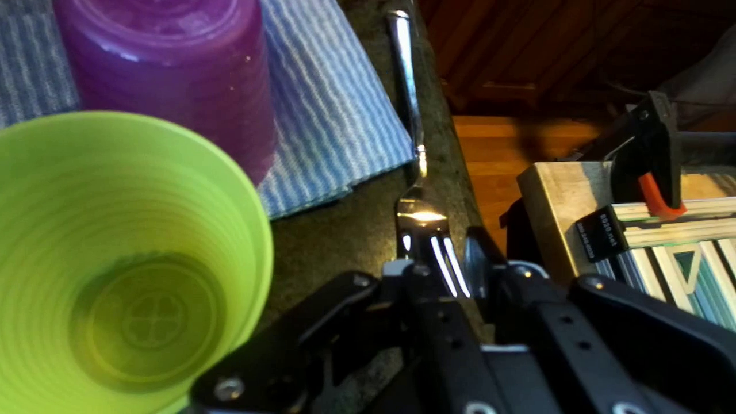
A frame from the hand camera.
Prompt: Compare the depth of the spot at pixel (444, 200) and the spot at pixel (240, 371); which is closer to the camera?
Response: the spot at pixel (240, 371)

Prompt: Is a fork in the frame? Reply YES or NO.
Response: YES

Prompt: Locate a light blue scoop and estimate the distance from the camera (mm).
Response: no light blue scoop visible

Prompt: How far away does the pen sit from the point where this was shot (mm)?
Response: pen not found

